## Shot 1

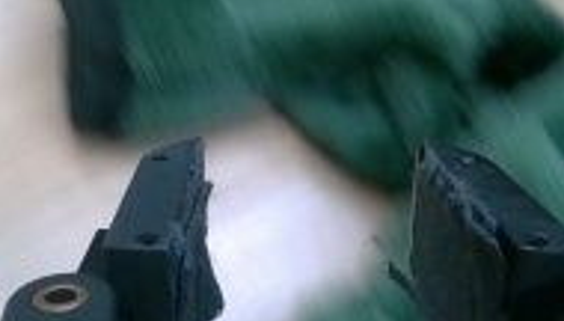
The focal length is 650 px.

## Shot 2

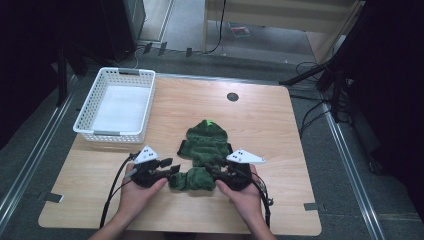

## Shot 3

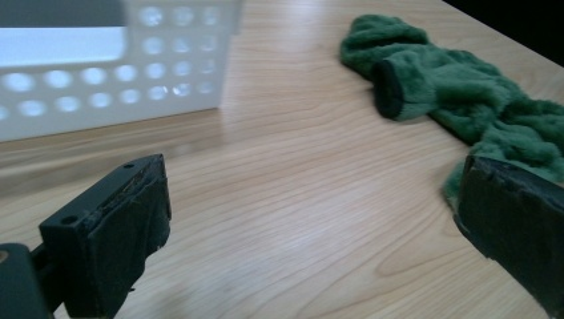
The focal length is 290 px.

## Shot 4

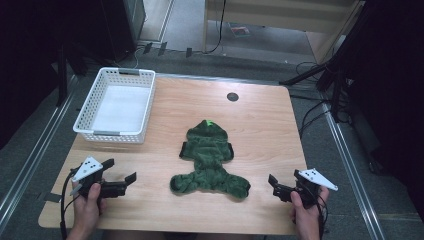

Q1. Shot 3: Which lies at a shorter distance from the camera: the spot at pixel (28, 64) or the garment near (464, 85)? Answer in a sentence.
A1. In the comparison between the spot at pixel (28, 64) and the garment near (464, 85), the closer to the camera is the spot at pixel (28, 64).

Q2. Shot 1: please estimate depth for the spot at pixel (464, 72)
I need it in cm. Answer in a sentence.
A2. The depth of the spot at pixel (464, 72) is 17.4 cm.

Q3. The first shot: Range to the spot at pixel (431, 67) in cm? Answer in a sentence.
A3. The range from the camera to the spot at pixel (431, 67) is 17.6 cm.

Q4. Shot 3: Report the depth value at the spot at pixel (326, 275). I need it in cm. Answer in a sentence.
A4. The distance between the camera and the spot at pixel (326, 275) comes out to 14.1 cm.

